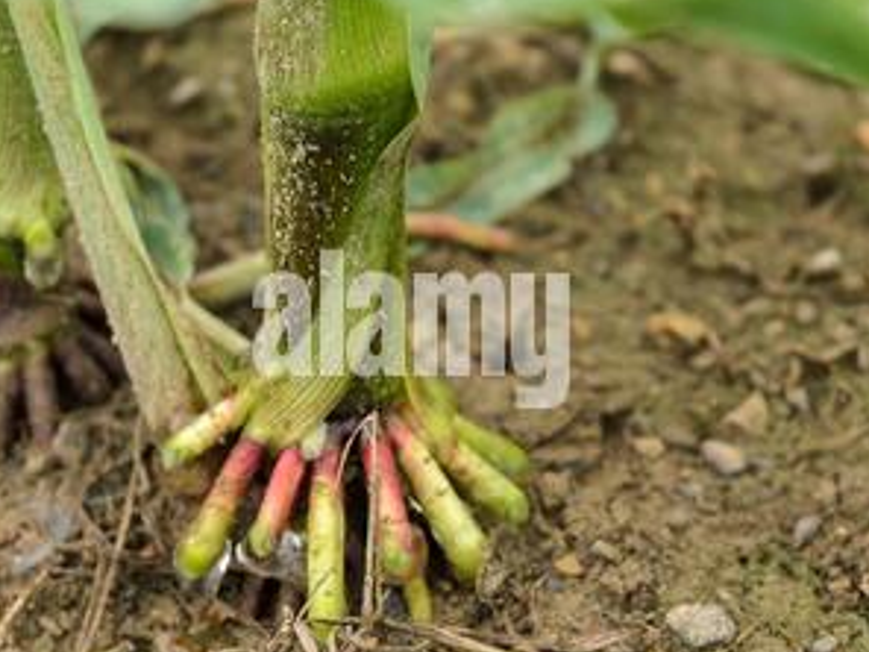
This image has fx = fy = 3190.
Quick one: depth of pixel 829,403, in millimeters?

622 millimetres

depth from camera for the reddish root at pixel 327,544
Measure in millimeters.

544 millimetres

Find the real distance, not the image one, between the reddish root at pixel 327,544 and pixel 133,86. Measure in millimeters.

176 millimetres

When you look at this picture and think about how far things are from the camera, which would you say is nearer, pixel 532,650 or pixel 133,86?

pixel 532,650

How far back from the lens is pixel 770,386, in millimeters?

625 millimetres

